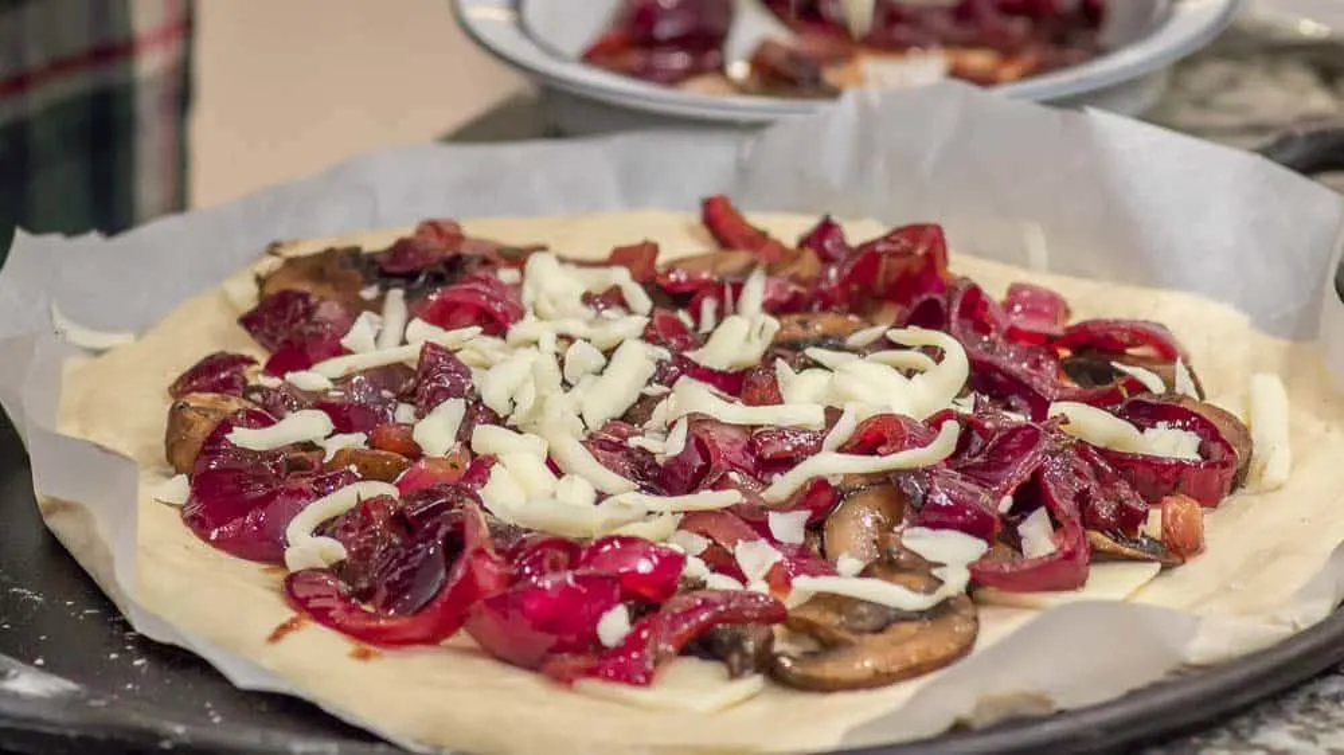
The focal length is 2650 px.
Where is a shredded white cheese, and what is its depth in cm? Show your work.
Pixel: (317, 516)
Edges: (285, 564), (372, 481)
Apparent size = sqrt((372 - 285)^2 + (564 - 481)^2) = 120 px
True size ≈ 2.4 cm
Distance from the camera = focal length * true size / apparent size = 2650 * 2.4 / 120 = 53.0 cm
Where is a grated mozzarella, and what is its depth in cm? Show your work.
Pixel: (1124, 433)
Edges: (1048, 413), (1198, 452)
Apparent size = sqrt((1198 - 1048)^2 + (452 - 413)^2) = 155 px
True size ≈ 3.2 cm
Distance from the camera = focal length * true size / apparent size = 2650 * 3.2 / 155 = 54.7 cm
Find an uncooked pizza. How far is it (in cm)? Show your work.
Pixel: (688, 454)
Edges: (164, 446), (1285, 462)
Apparent size = sqrt((1285 - 164)^2 + (462 - 446)^2) = 1121 px
True size ≈ 22.8 cm
Distance from the camera = focal length * true size / apparent size = 2650 * 22.8 / 1121 = 53.9 cm
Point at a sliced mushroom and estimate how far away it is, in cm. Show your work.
Pixel: (875, 646)
Edges: (773, 660), (977, 630)
Apparent size = sqrt((977 - 773)^2 + (660 - 630)^2) = 206 px
True size ≈ 3.7 cm
Distance from the camera = focal length * true size / apparent size = 2650 * 3.7 / 206 = 47.6 cm
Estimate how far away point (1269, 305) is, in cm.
62.9
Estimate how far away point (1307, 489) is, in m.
0.543
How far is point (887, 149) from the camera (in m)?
0.698
